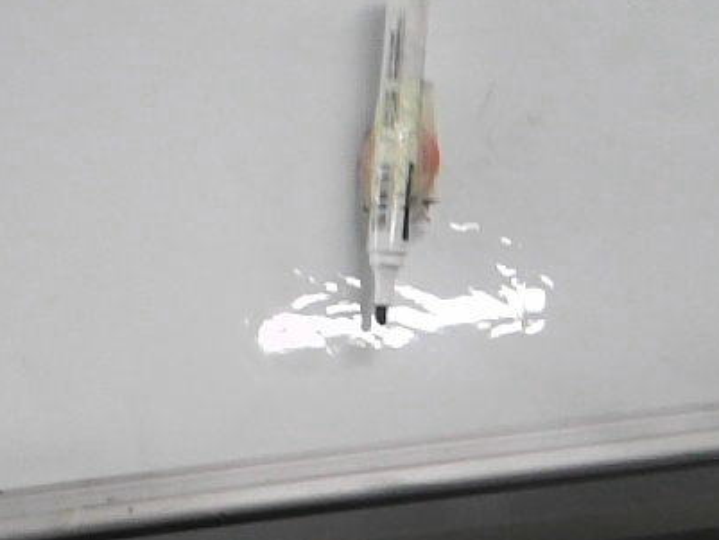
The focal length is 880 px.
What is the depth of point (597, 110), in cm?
34.7
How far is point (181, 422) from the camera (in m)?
0.337
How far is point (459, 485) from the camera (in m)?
0.338
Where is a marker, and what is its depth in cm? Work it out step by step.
Pixel: (400, 153)
Edge pixels: (365, 140), (437, 146)
Span in the image = sqrt((437 - 365)^2 + (146 - 140)^2) = 72 px
Real span ≈ 2.7 cm
Distance = focal length * real span / span in the image = 880 * 2.7 / 72 = 33.0 cm
